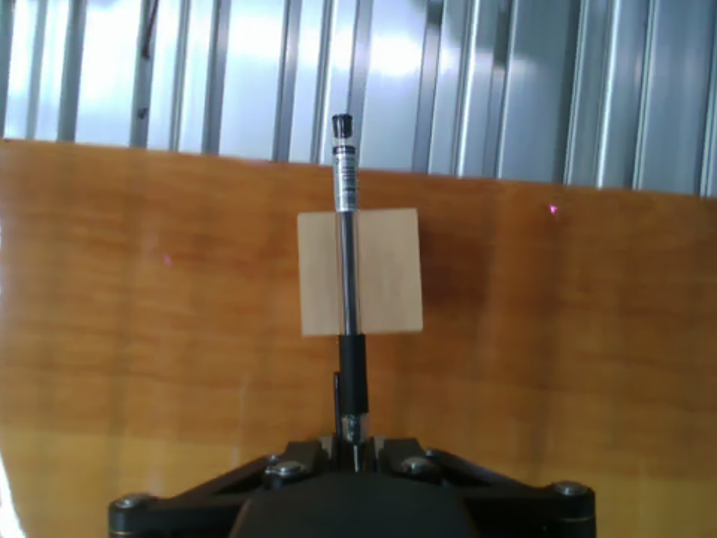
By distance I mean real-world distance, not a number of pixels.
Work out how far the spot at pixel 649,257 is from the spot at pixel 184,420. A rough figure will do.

Approximately 11 in.

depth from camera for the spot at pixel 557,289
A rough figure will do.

Approximately 15 in.

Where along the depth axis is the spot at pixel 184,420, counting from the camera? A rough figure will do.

Approximately 15 in.

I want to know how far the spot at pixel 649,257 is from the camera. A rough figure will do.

Approximately 15 in.

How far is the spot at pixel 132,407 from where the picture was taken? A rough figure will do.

Approximately 15 in.

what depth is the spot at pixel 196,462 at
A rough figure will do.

Approximately 15 in.

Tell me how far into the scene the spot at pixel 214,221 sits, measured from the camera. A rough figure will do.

Approximately 15 in.

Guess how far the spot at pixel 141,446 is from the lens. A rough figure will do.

Approximately 15 in.

